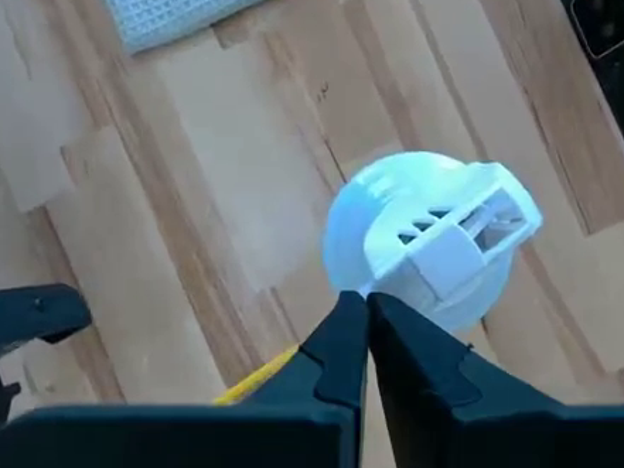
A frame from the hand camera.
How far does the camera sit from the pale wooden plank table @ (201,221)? 12.8 in
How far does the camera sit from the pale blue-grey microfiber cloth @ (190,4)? 13.0 in
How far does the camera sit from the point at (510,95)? 12.1 in
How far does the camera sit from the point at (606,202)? 11.9 in
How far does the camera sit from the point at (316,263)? 12.5 in
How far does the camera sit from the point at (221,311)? 12.7 in
